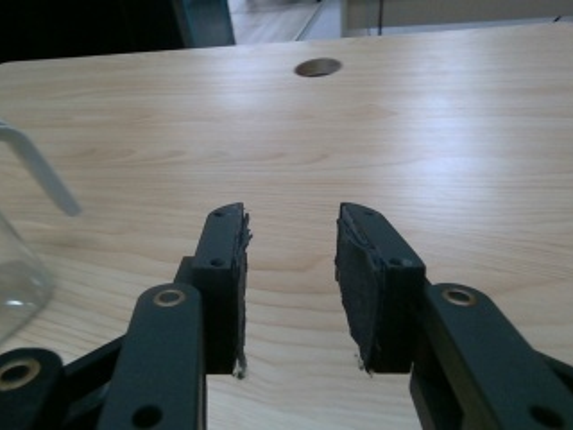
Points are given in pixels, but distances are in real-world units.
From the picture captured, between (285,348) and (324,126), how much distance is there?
195 millimetres

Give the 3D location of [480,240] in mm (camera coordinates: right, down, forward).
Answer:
(101, 14, 210)

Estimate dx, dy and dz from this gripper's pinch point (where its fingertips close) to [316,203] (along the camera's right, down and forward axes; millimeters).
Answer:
(17, -14, 135)

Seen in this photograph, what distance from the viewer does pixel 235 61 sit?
456mm

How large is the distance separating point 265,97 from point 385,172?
0.162 metres

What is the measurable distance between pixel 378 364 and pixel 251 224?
165 millimetres

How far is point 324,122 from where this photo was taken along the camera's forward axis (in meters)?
0.321

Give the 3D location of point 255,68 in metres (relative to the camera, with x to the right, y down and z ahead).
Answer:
(-0.035, -0.162, 0.429)

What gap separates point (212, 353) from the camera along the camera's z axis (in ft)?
0.257

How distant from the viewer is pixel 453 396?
0.226 ft

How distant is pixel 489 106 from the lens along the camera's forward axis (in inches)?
12.09

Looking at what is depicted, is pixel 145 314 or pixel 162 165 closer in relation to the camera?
pixel 145 314

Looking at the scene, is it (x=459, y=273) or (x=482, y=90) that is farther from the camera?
(x=482, y=90)

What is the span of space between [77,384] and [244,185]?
215mm

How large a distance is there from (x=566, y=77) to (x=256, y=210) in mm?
277

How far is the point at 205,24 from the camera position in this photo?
1658 millimetres

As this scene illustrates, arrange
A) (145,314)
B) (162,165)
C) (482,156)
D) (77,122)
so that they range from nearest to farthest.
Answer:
1. (145,314)
2. (482,156)
3. (162,165)
4. (77,122)

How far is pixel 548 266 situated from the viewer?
194 mm

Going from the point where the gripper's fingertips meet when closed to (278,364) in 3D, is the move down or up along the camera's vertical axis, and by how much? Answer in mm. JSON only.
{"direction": "down", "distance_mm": 59}

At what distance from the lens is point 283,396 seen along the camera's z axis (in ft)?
0.526

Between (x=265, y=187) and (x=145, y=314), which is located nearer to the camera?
(x=145, y=314)

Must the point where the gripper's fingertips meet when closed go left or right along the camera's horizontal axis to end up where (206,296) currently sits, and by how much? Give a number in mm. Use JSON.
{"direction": "left", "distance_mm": 17}

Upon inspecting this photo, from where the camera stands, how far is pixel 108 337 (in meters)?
0.191

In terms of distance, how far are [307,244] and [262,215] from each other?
38mm

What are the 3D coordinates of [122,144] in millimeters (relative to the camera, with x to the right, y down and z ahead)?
(-148, -64, 340)

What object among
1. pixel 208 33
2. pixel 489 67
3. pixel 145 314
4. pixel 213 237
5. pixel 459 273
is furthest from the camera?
pixel 208 33

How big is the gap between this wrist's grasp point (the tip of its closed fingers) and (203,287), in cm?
4.3
